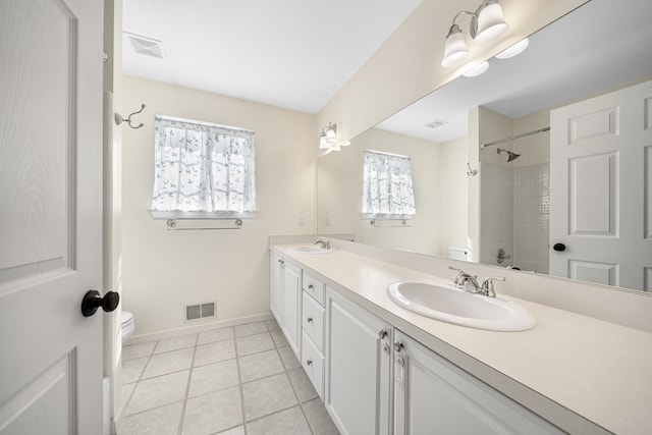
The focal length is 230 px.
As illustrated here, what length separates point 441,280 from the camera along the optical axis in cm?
123

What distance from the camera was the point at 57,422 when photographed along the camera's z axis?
524 millimetres

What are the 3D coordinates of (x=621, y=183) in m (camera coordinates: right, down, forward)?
(0.95, -0.11, 0.73)

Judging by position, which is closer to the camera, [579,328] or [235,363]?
[579,328]

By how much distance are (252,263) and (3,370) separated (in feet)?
7.09

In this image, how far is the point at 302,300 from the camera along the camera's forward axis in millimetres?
1610

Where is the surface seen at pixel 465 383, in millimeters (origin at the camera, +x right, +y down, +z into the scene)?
(342, 408, 564)

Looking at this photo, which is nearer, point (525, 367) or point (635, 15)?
point (525, 367)

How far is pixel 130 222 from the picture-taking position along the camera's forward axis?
81.6 inches

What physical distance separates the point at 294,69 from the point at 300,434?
102 inches

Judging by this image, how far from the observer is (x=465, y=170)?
1260 mm

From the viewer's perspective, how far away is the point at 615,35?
76 centimetres

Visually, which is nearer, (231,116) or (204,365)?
(204,365)

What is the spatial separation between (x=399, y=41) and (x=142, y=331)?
10.5 ft

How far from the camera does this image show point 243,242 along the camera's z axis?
248 cm

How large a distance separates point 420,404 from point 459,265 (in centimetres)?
73

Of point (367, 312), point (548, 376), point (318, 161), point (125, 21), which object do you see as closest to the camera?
point (548, 376)

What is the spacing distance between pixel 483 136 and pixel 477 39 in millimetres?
416

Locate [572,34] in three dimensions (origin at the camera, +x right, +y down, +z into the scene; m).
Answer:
(0.89, -0.67, 0.83)

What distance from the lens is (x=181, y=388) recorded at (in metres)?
1.55

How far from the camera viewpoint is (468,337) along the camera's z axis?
62 centimetres

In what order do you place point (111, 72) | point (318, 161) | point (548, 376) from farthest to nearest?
1. point (318, 161)
2. point (111, 72)
3. point (548, 376)

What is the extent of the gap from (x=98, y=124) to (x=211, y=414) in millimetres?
1584
